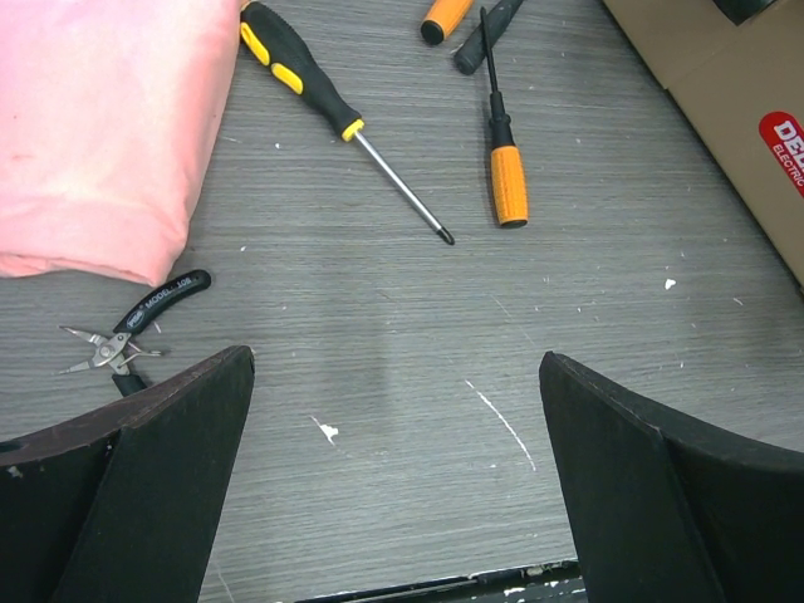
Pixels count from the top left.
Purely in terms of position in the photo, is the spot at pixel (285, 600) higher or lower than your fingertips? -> Lower
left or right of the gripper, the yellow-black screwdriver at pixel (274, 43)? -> Left
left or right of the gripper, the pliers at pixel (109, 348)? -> Left
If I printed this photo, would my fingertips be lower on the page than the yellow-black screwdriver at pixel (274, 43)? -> Yes
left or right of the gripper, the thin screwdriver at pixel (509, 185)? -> Right
